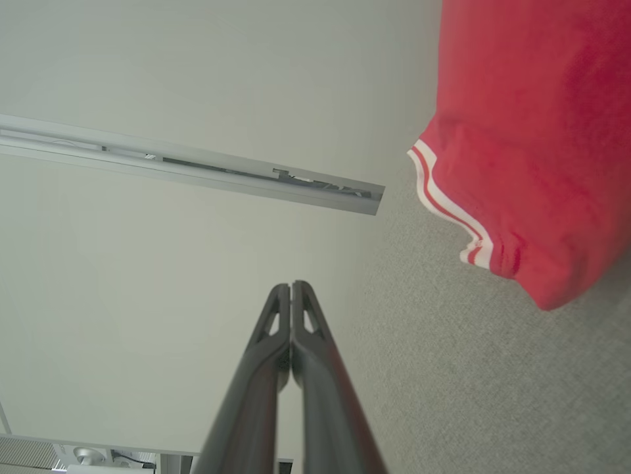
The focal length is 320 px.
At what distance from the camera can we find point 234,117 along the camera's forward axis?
0.67m

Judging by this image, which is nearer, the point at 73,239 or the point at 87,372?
the point at 73,239

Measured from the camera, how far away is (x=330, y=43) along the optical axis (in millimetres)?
635

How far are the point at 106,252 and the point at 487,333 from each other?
82.4 centimetres

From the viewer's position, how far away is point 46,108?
0.57 m

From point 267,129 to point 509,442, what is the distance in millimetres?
646

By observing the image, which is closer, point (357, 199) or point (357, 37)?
point (357, 37)

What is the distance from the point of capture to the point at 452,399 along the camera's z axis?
0.22 metres

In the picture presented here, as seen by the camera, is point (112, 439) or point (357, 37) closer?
point (357, 37)

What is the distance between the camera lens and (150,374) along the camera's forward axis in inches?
34.93

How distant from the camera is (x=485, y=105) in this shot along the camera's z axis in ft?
0.55

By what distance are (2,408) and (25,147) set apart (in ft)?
2.74

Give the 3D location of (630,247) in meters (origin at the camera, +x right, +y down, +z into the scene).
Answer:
(0.132, 0.005, 0.142)

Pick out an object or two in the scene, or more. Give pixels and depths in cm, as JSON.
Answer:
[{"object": "garment", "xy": [553, 131], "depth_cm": 13.8}]

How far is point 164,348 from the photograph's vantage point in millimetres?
860

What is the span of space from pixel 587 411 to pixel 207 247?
29.00 inches

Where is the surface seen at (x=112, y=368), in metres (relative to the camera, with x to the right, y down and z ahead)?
(-0.593, 0.381, 0.867)

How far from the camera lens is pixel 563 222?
0.449ft
